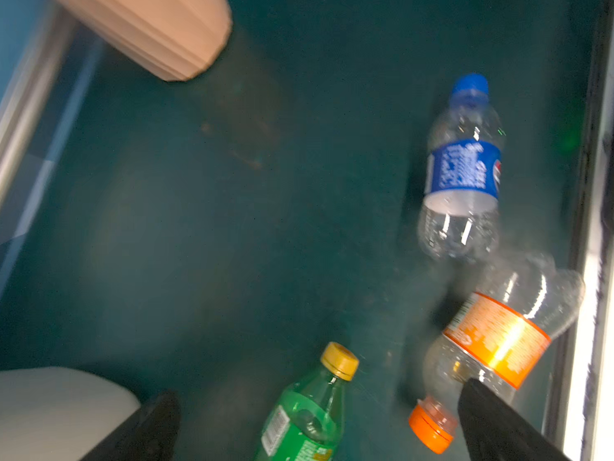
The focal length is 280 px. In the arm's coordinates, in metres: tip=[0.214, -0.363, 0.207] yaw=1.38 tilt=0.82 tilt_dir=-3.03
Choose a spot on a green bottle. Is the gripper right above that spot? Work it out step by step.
Green bottle: at (306, 416)
Going straight down, the gripper lands at: (369, 356)
Offset right in the image ≈ -0.048 m
Offset up in the image ≈ -0.039 m
Image right, in the arm's axes = (cos(yaw), sin(yaw)) = (cos(1.38), sin(1.38)) = (0.190, 0.982)
Image up, in the arm's axes = (-sin(yaw), cos(yaw)) = (-0.982, 0.190)
Move = offset right · image right + offset up · image up = -0.048 · (0.190, 0.982) + (-0.039) · (-0.982, 0.190) = (0.029, -0.055) m
New position = tip + move = (0.214, -0.363) + (0.029, -0.055) = (0.243, -0.418) m
Length of the move = √(0.029² + (-0.055)²) = 0.062 m
Lined up (within 0.02 m)? 0.062 ≥ 0.02, so no
